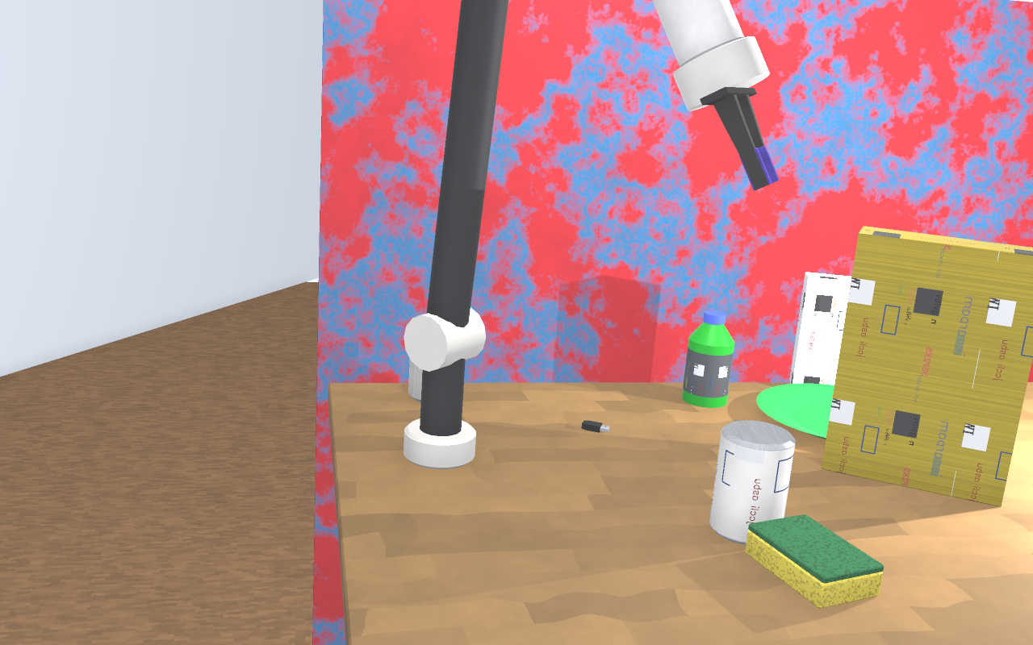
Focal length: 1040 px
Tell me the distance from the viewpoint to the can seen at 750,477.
1.03 m

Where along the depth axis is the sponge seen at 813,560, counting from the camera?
0.96 m

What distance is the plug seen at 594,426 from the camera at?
1.32 m

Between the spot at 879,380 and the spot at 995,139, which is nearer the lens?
the spot at 879,380

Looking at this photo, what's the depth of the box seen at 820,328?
1.50 m

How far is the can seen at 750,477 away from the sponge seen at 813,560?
0.10 m

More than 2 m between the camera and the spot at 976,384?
no

